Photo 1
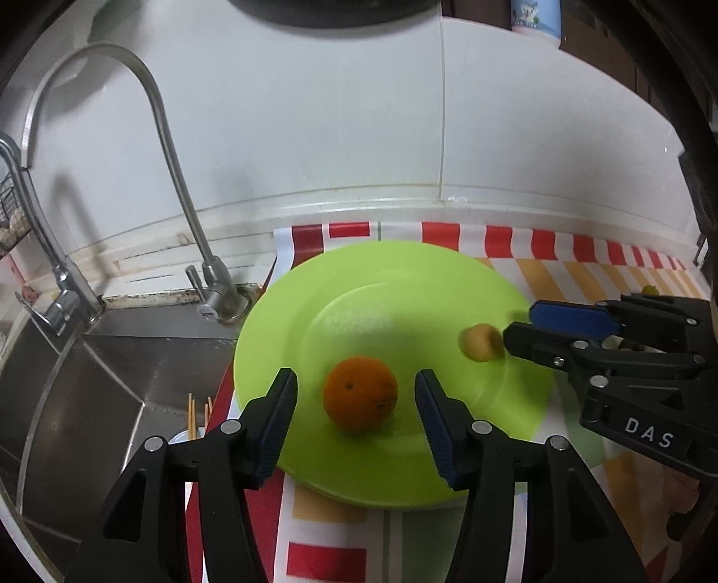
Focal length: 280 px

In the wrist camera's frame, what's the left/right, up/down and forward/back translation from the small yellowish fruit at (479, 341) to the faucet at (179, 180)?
left 21.3 cm, up 11.8 cm and back 0.5 cm
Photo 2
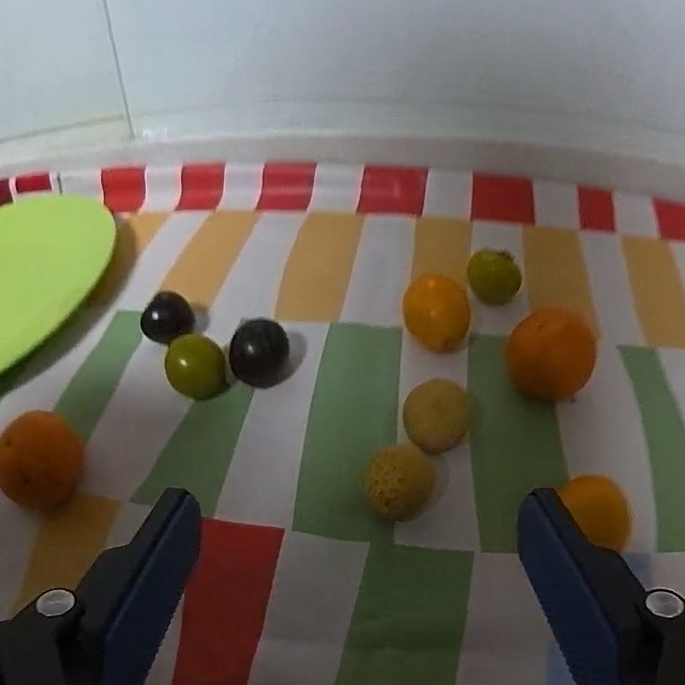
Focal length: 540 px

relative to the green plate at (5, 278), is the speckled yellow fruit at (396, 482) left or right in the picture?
right
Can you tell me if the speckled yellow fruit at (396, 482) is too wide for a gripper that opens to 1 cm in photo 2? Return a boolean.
true
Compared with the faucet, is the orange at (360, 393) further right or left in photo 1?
right
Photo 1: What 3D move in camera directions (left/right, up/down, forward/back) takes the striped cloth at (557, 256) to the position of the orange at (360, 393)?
left 23.9 cm, down 10.3 cm and back 13.2 cm
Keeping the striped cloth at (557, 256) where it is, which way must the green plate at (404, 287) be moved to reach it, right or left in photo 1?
right
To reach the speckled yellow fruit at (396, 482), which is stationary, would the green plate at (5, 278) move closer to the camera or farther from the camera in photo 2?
closer
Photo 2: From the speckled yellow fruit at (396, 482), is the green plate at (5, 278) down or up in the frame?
up
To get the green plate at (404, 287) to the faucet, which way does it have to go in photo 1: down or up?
up
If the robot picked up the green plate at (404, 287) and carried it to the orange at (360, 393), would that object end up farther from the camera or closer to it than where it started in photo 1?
closer
